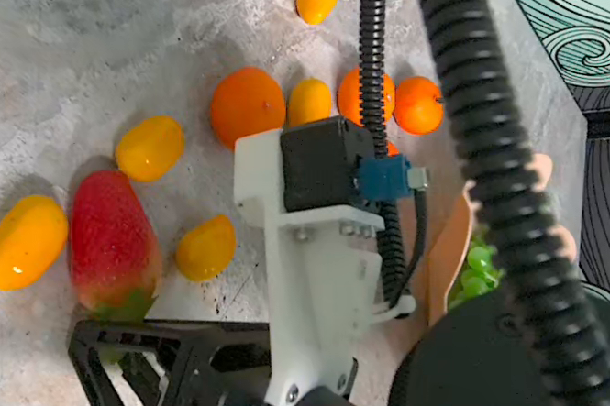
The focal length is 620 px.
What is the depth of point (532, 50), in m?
0.740
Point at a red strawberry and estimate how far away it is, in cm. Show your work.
Pixel: (115, 253)
Edges: (70, 243), (159, 247)
Size in the image = sqrt((159 - 70)**2 + (247 - 243)**2) = 89 px
Actual size ~ 3.7 cm
Distance = focal length * actual size / size in the image = 620 * 3.7 / 89 = 25.8 cm
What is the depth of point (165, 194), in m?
0.317
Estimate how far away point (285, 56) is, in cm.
39.3
